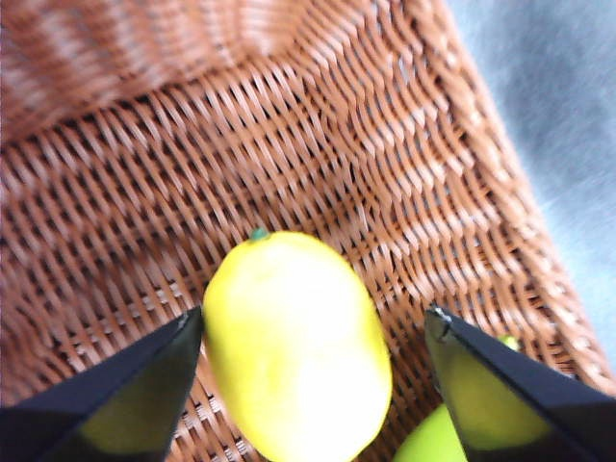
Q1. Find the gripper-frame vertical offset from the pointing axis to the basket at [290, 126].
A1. 4.9 cm up

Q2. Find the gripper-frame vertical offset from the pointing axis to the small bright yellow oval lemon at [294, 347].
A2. 0.1 cm down

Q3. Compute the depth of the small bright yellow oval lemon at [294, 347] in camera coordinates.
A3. 12.1 cm

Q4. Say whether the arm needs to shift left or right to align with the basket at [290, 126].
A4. Left

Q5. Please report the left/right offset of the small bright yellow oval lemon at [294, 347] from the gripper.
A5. 0.6 cm left

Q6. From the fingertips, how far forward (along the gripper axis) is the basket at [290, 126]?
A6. 7.3 cm

